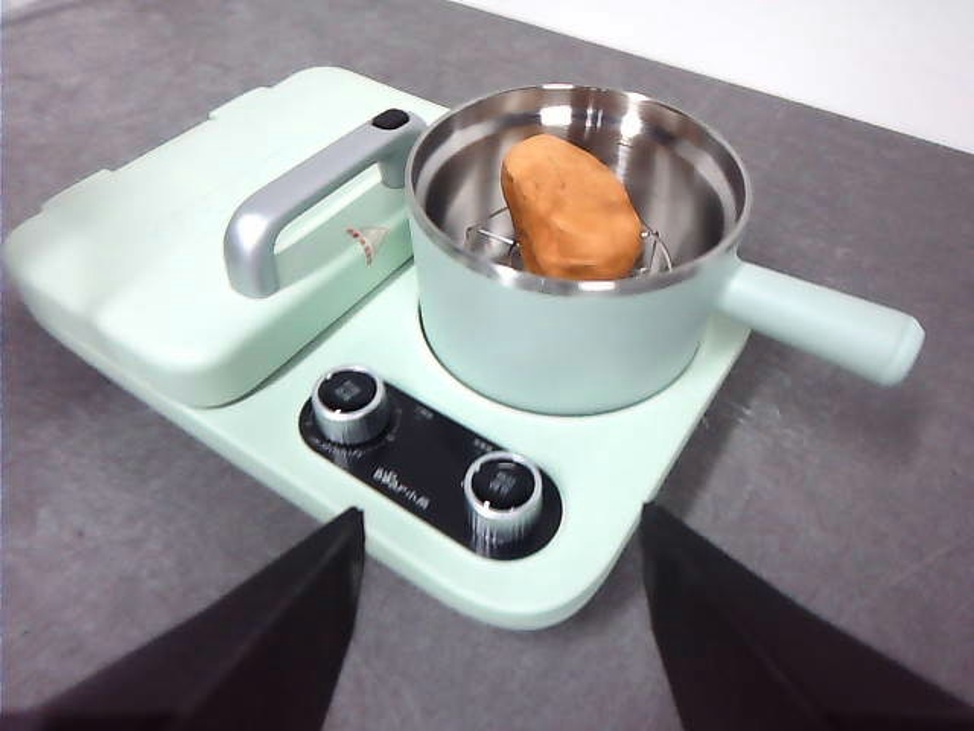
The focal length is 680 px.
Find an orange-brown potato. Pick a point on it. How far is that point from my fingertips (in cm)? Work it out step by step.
Where the fingertips would meet: pixel (504, 528), depth ≈ 12.3 cm
Orange-brown potato: pixel (571, 206), depth ≈ 31.1 cm
Forward = object depth - fingertip depth = 31.1 - 12.3 = 18.8 cm
Right of the fingertips ≈ 3.2 cm
Down from the fingertips ≈ -10.1 cm
Total distance = sqrt(forward^2 + right^2 + down^2) = sqrt(18.8^2 + 3.2^2 + (-10.1)^2) = 21.6 cm
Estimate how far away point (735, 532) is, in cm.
35.5
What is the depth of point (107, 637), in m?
0.313
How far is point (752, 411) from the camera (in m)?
0.408
